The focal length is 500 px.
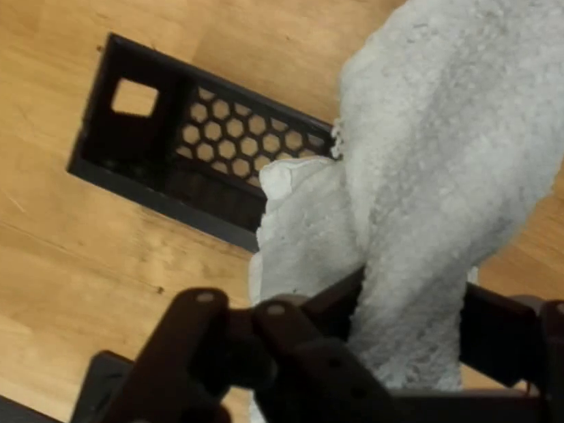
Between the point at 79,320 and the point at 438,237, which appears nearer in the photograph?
the point at 438,237

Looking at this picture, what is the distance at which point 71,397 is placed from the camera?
44.5 cm

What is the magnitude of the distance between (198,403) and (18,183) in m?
0.391

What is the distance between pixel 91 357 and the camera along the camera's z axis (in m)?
0.437

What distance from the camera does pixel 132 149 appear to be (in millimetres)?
323

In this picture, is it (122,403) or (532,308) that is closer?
(122,403)

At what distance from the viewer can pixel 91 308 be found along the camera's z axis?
0.431 meters

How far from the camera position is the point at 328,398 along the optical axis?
85mm

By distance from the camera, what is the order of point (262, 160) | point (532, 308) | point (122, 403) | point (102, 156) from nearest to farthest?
point (122, 403), point (532, 308), point (102, 156), point (262, 160)

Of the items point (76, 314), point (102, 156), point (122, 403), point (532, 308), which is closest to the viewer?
point (122, 403)

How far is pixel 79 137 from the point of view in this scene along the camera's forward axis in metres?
0.266

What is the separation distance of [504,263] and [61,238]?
36.0 cm

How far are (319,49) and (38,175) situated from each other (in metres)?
0.250

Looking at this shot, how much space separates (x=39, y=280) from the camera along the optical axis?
0.432 m

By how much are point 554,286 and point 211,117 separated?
29.5 centimetres

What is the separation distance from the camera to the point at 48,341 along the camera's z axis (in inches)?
17.31

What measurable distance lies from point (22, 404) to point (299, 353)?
1.459 ft

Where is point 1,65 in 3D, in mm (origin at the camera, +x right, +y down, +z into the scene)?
(-224, -117, 409)

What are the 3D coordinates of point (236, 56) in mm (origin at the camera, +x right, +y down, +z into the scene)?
(-35, -119, 386)

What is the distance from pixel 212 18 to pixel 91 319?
26.8 cm

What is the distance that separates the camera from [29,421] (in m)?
1.115

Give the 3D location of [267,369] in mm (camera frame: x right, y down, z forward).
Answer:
(-3, 37, 116)
